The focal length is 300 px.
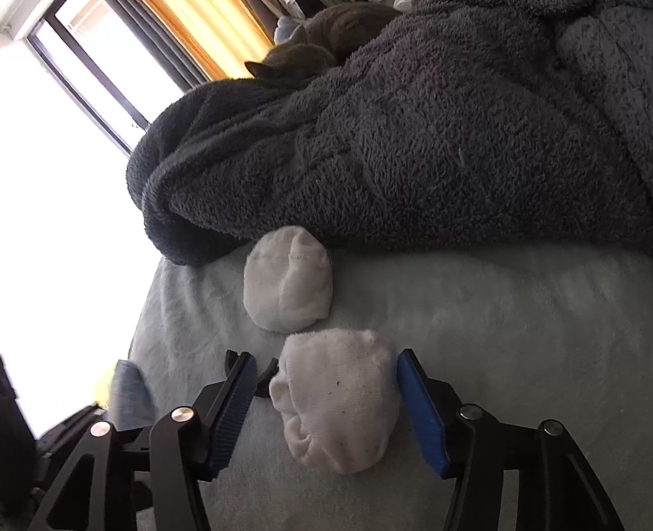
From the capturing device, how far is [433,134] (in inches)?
5.65

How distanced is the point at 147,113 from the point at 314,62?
2.15 metres

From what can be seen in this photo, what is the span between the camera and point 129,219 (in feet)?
5.29

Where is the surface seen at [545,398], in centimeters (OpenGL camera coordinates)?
(9.6, -5.7, -9.4)

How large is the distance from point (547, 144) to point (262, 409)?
0.22m

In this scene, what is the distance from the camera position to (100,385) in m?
0.86

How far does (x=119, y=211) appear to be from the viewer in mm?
1548

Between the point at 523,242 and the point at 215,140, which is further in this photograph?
the point at 215,140

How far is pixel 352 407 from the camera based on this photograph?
100 mm

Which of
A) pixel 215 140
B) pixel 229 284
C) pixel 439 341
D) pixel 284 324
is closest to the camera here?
pixel 439 341

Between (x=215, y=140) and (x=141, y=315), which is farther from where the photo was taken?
(x=141, y=315)

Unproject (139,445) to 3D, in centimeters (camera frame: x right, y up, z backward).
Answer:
(-5.4, -5.1, -6.1)

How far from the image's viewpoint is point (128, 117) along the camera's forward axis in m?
1.70

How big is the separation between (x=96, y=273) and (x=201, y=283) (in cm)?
136.3

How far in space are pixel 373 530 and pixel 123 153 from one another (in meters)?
2.53

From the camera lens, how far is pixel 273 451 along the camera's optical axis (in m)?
0.14

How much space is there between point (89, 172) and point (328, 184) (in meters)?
2.02

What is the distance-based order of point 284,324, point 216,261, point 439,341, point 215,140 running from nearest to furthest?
point 439,341, point 284,324, point 215,140, point 216,261

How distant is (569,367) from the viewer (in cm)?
9.6

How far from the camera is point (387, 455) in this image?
0.375ft

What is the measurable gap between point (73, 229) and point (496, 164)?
1.75 m

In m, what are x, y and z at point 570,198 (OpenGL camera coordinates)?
(0.121, 0.035, -0.109)

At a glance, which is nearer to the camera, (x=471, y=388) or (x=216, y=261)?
(x=471, y=388)
